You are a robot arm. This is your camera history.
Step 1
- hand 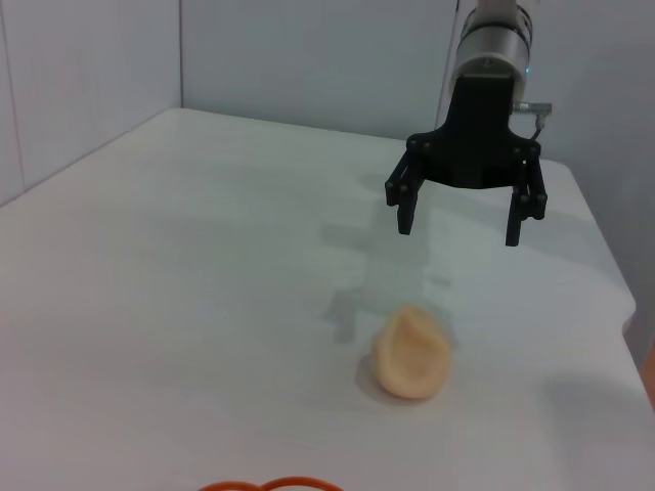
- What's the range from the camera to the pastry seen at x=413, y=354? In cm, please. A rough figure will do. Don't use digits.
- forty-four centimetres
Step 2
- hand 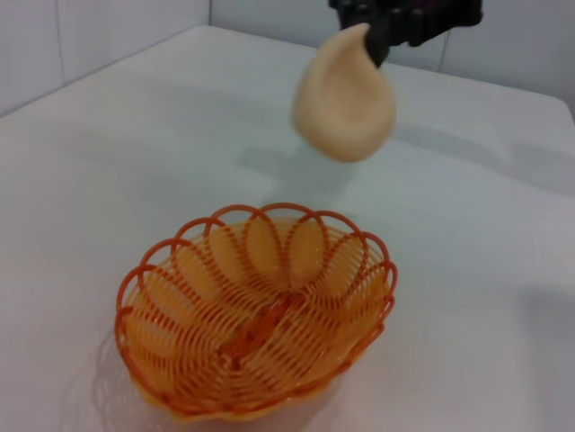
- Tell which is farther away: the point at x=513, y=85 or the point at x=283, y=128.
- the point at x=513, y=85
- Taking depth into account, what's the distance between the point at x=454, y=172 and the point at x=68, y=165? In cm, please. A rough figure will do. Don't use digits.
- thirty-eight centimetres
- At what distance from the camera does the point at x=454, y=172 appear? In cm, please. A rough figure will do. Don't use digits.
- fifty-seven centimetres
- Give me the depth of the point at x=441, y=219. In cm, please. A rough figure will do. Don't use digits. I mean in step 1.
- sixty-eight centimetres
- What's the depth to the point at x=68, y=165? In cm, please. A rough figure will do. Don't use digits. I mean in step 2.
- forty-eight centimetres
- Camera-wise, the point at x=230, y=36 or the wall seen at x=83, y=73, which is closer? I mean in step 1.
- the wall seen at x=83, y=73
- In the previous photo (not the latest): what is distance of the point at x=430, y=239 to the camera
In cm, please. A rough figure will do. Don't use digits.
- sixty-three centimetres
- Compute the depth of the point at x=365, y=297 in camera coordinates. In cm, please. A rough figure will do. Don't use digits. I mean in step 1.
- fifty-two centimetres
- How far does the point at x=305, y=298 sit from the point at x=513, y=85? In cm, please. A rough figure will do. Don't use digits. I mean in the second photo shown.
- sixty-seven centimetres
